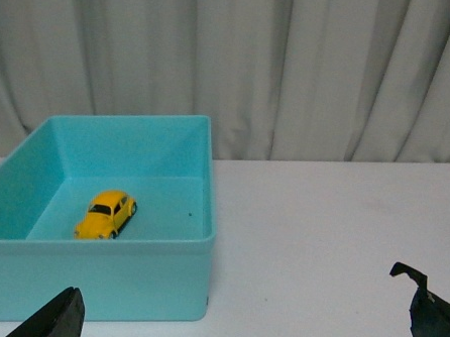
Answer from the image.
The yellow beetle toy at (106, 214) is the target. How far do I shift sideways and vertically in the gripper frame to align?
Left by 12.7 cm, then down by 18.9 cm.

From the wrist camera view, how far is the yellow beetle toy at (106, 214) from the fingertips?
~41.7 cm.

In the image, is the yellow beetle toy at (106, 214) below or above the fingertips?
Above.

